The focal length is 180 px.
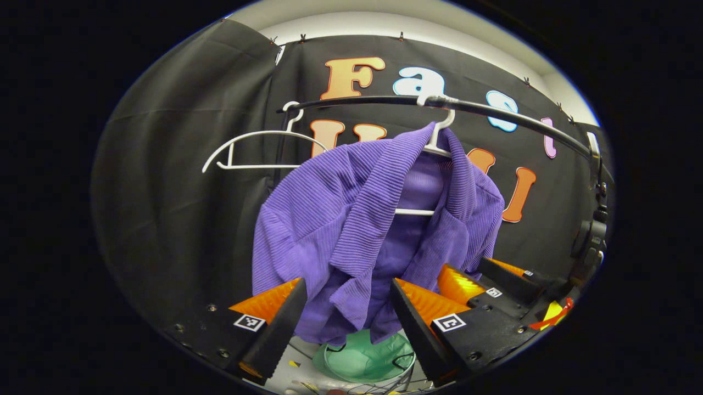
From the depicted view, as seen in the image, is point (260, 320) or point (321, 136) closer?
point (260, 320)

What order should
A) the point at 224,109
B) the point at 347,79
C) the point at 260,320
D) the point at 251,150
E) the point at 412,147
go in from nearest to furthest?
the point at 260,320 → the point at 412,147 → the point at 224,109 → the point at 347,79 → the point at 251,150

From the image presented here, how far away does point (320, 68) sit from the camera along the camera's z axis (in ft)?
1.95

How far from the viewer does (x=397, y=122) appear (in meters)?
0.60

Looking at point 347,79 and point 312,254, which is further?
point 347,79

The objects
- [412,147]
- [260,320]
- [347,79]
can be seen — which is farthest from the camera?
[347,79]

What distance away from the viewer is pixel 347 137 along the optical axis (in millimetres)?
655

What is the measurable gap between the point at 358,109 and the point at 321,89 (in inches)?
8.74

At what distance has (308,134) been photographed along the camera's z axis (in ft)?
2.25

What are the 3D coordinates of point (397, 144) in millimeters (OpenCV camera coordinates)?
(53, -72, 187)

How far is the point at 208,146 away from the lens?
46.9 centimetres

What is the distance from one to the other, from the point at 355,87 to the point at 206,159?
2.233 ft

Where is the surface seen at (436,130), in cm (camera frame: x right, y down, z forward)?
(11.5, -10.7, 19.9)

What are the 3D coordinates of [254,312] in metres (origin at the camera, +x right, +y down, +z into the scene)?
(-0.061, 0.080, 0.076)

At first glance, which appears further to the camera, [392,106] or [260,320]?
[392,106]

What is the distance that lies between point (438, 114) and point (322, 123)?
1.552ft

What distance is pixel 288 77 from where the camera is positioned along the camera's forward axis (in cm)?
66.1

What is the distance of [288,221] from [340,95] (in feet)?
2.25

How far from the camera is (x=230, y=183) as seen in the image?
0.62m

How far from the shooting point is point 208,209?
1.693ft

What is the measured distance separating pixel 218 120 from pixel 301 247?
0.69 m

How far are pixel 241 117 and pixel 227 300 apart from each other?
3.279 feet

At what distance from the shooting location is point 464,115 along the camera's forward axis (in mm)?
521
